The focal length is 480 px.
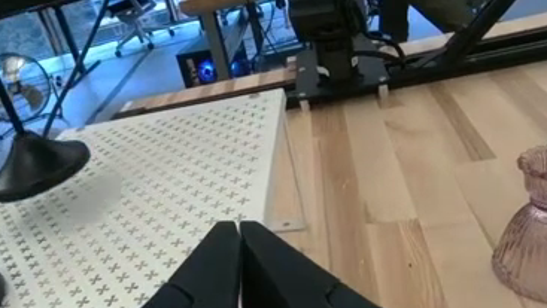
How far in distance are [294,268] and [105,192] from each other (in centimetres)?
27.4

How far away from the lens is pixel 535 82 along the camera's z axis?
637 mm

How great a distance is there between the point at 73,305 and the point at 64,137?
0.830ft

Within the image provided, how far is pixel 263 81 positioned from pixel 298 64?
103mm

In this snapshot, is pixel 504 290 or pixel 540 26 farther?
pixel 540 26

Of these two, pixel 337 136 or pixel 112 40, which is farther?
pixel 112 40

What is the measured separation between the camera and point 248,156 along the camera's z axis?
326 millimetres

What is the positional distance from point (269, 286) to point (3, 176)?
27.5 centimetres

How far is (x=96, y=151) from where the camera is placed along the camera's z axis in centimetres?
39.9

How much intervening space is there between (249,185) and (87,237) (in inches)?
4.07

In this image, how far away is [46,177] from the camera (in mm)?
291

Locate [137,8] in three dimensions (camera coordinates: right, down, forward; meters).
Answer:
(-1.293, -1.393, 4.472)

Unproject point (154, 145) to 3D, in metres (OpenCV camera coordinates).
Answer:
(-0.097, -0.007, 0.381)

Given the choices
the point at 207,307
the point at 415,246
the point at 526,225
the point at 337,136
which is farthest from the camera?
the point at 337,136

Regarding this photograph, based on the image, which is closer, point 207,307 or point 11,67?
point 207,307

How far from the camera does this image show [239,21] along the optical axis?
282.5 cm

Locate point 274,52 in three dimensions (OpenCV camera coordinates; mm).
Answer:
(-3, -591, 2871)

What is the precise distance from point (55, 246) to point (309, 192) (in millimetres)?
302

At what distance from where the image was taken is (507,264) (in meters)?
0.37

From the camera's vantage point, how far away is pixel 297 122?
27.06 inches

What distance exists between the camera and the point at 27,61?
342.6 cm

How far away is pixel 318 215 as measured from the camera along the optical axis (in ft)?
1.60

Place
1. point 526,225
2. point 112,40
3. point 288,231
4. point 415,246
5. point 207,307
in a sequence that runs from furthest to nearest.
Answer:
point 112,40 > point 288,231 > point 415,246 > point 526,225 > point 207,307
